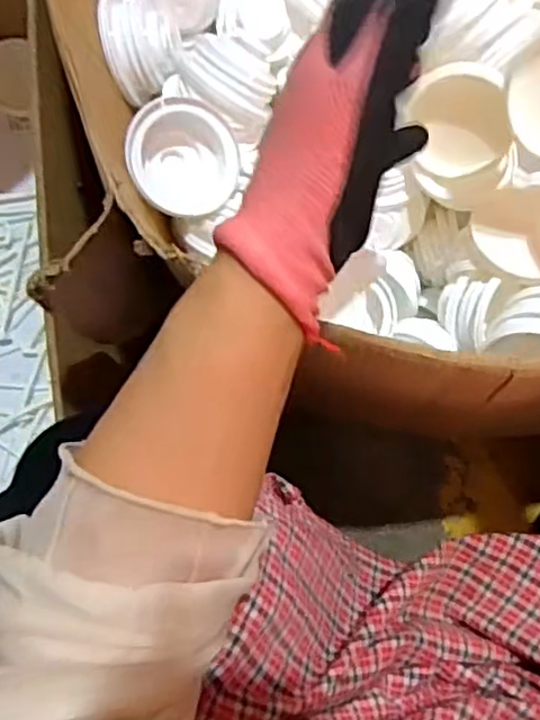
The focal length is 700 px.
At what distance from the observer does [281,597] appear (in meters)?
0.394

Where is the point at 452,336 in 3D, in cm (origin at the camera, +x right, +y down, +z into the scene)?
(14.6, -1.6, 54.0)

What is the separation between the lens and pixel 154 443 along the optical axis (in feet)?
0.925

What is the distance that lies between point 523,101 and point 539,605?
0.332 m

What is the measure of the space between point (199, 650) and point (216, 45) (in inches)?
15.59

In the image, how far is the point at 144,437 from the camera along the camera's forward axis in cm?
28.4

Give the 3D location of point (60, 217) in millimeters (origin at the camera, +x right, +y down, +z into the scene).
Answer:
(-158, -106, 560)

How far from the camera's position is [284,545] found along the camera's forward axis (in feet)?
1.366

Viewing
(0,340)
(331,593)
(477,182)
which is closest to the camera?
(331,593)

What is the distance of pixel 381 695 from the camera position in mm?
421

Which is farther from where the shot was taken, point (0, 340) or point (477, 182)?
point (0, 340)

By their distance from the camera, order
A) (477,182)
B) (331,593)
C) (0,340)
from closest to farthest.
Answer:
(331,593) → (477,182) → (0,340)

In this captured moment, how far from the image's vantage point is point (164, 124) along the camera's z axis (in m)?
0.492

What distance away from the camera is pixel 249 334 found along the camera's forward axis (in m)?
0.275

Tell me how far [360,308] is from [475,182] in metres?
0.131

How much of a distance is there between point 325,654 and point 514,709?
0.120 meters

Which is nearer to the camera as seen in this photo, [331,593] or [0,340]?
[331,593]

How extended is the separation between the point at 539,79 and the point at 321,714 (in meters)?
0.402

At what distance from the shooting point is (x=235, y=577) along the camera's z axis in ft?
0.987

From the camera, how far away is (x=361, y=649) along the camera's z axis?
0.417m

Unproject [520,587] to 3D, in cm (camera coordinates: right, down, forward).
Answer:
(17.9, 16.3, 47.2)

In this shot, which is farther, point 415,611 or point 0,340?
point 0,340
